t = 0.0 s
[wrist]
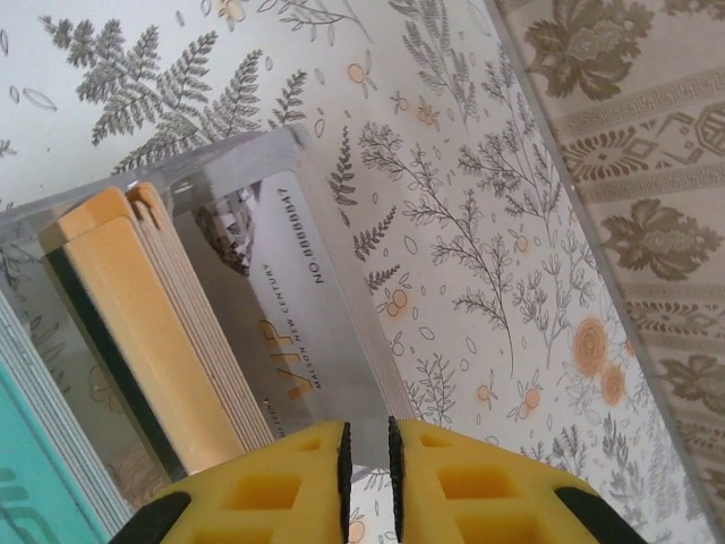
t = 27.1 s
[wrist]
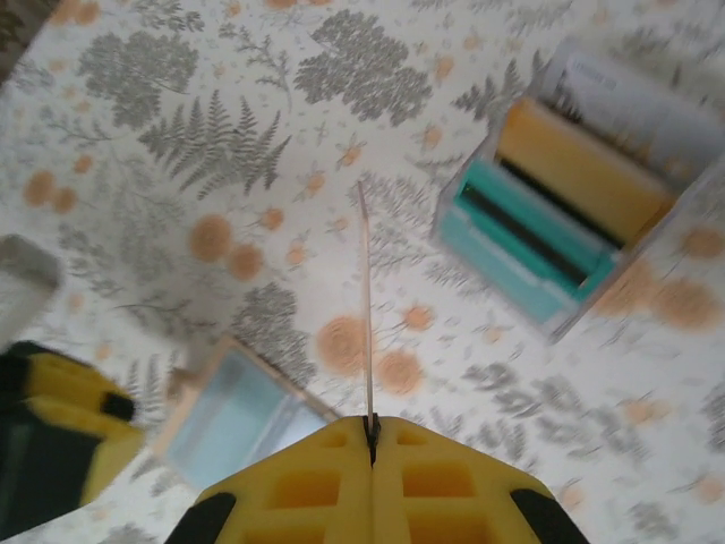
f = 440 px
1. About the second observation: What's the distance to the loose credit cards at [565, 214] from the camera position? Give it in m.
Approx. 0.245 m
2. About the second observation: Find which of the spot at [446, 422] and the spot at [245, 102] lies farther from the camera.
The spot at [245, 102]
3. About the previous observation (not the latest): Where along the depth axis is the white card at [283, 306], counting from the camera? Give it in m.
Approx. 0.119 m
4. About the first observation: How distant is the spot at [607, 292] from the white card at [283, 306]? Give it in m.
Approx. 0.270 m
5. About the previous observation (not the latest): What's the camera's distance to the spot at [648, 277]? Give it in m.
Approx. 0.324 m
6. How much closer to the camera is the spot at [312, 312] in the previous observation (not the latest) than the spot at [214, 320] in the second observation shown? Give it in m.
0.226 m
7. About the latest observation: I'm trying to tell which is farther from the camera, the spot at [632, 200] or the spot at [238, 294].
The spot at [238, 294]
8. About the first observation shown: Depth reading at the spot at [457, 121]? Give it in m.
Approx. 0.234 m
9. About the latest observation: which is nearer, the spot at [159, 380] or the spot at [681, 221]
The spot at [681, 221]
